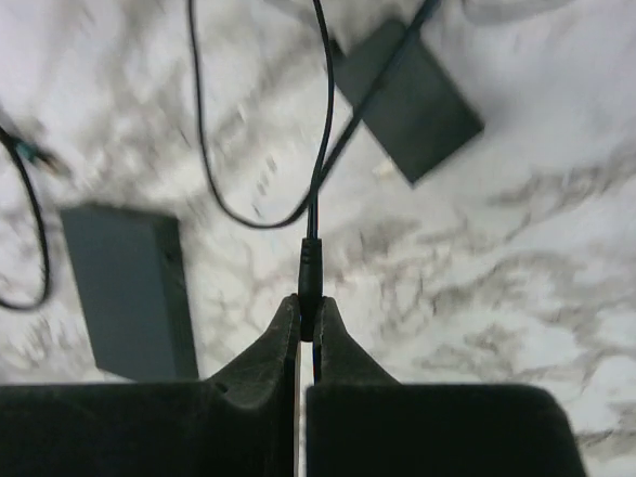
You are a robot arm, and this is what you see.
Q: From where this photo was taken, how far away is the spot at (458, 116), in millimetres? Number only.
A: 192
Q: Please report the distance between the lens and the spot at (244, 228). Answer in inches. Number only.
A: 11.9
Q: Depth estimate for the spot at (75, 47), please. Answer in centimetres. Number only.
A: 31.0
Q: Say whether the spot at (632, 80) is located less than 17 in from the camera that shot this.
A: Yep
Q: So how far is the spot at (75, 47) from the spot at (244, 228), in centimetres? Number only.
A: 17.8
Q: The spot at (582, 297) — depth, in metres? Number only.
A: 0.225
